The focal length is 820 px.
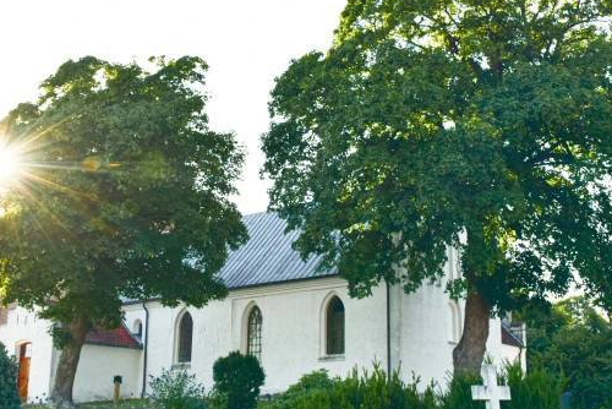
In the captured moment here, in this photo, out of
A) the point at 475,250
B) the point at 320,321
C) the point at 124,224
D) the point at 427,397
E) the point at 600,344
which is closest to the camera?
the point at 427,397

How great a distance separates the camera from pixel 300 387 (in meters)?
21.4

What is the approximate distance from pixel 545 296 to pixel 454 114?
697 centimetres

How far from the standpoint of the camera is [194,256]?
28.7 meters

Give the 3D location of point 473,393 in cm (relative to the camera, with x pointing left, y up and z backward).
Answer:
(-218, -247, -1083)

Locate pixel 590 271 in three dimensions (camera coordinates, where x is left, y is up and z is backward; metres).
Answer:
(-7.84, -1.83, -22.68)

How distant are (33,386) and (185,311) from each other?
7.08 metres

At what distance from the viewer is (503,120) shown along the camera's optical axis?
70.5ft

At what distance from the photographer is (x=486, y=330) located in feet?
83.0

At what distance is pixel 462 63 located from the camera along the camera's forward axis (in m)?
23.2

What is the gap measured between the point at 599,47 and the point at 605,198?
14.7ft

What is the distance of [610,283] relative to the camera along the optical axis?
2368 centimetres

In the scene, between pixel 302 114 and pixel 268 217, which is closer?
pixel 302 114

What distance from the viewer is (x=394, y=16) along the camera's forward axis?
23967 millimetres

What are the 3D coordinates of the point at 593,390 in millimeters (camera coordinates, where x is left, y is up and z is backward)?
(-9597, -6189, -27722)

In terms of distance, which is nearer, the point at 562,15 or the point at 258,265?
the point at 562,15

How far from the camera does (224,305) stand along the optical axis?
34936 millimetres

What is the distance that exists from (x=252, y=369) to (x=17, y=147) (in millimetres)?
10465

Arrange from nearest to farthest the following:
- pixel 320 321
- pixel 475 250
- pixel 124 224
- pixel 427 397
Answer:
pixel 427 397 < pixel 475 250 < pixel 124 224 < pixel 320 321

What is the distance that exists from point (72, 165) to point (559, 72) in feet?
48.9

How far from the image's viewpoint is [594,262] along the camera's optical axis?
74.2 feet

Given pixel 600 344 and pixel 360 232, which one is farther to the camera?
pixel 600 344

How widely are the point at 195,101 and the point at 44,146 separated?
5.17 meters
